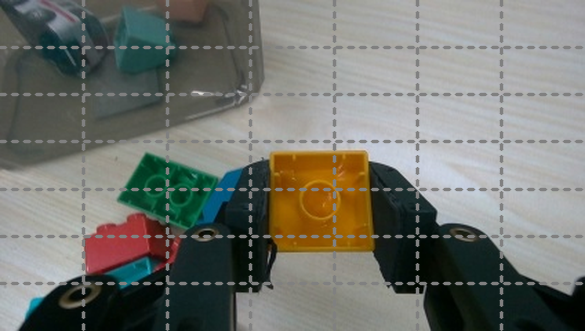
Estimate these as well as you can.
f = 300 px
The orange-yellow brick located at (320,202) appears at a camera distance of 96 millimeters.
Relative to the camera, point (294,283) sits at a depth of 163 millimeters.
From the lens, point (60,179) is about 197 millimeters away.
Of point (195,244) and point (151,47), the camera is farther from point (151,47).
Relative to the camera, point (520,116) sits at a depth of 197 millimeters.
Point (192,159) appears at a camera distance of 198 millimeters.
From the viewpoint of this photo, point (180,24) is 240 millimeters away.
